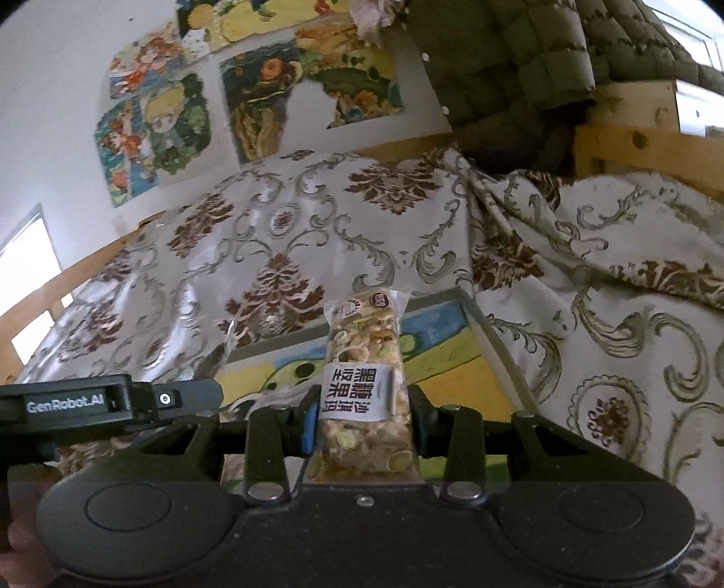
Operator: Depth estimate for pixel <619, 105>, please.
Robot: ~12.5 inches
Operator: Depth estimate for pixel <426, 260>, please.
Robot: ~18.3 inches
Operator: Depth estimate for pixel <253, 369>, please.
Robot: ~15.4 inches
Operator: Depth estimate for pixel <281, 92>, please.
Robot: ~33.6 inches
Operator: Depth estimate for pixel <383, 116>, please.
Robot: ~35.5 inches
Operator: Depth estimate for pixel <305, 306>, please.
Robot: ~18.7 inches
